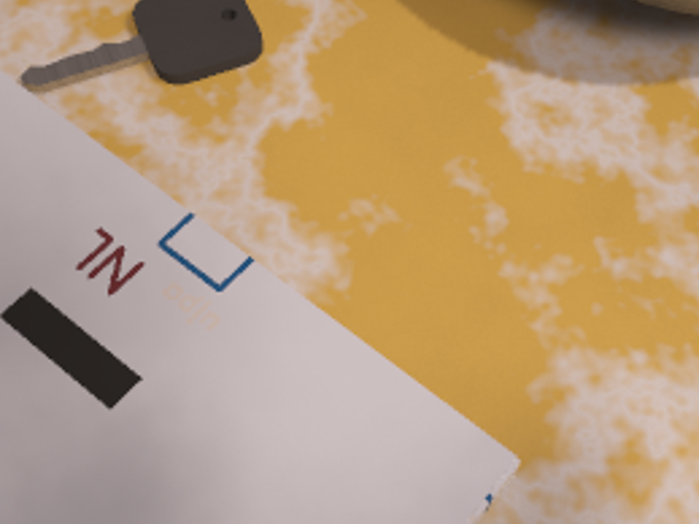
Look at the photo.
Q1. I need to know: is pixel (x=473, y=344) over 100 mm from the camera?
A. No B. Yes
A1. B

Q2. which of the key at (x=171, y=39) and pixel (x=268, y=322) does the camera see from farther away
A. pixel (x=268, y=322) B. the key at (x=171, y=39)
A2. B

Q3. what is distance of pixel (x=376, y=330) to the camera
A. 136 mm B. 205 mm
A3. B

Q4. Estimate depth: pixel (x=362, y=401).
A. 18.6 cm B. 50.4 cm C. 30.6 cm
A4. A

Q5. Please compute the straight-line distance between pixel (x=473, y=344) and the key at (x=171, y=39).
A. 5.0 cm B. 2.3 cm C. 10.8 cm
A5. C

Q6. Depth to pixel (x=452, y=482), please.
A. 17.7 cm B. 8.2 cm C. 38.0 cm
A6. A

